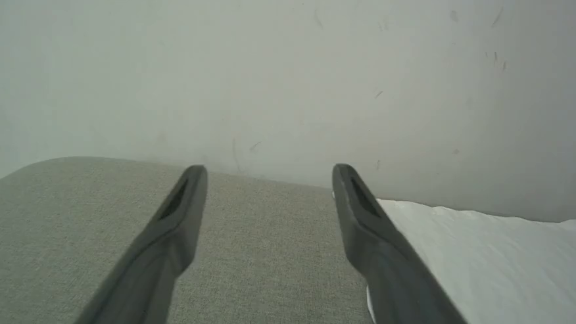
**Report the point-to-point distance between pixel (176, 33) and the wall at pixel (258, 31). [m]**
0.134 m

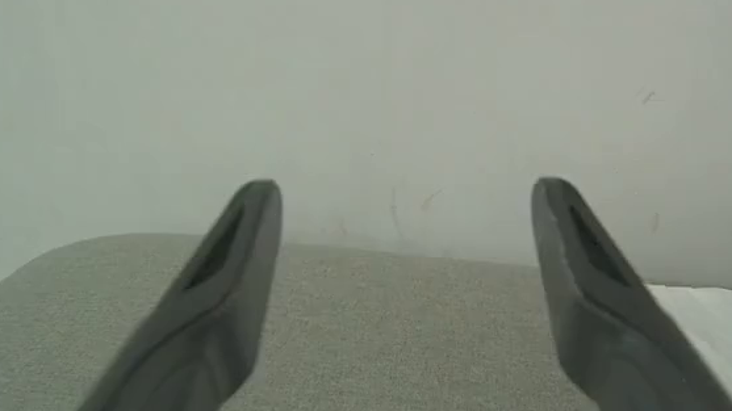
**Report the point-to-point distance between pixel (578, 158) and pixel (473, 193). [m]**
0.108 m

